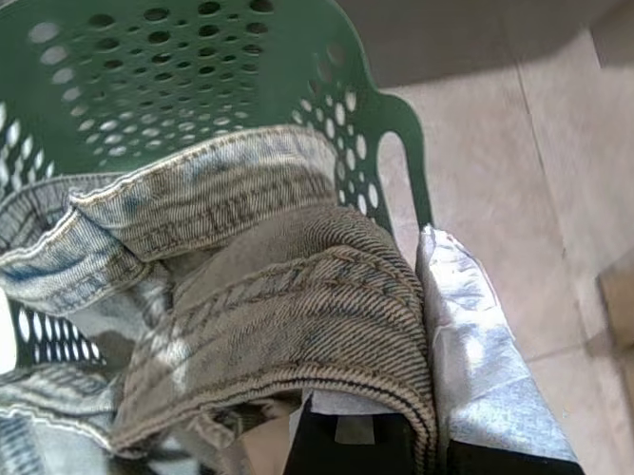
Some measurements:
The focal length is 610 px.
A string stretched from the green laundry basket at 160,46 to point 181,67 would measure 3.3 cm.
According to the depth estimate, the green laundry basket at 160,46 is 49.7 cm from the camera.
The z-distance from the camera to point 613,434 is 76.8 cm.
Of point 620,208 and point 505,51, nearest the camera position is point 505,51.
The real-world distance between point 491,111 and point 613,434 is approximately 46.3 cm.
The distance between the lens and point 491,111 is 84.2 cm.
